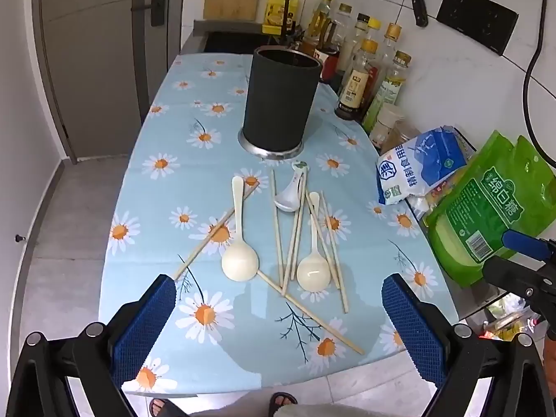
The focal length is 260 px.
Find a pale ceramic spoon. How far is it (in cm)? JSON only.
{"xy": [289, 198], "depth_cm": 37.0}
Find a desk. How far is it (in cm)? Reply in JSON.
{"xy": [148, 194], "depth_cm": 33.2}
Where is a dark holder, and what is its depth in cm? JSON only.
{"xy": [280, 99], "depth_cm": 35.0}
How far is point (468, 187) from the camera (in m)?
0.31
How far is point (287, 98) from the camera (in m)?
0.35
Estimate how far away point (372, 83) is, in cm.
50.6
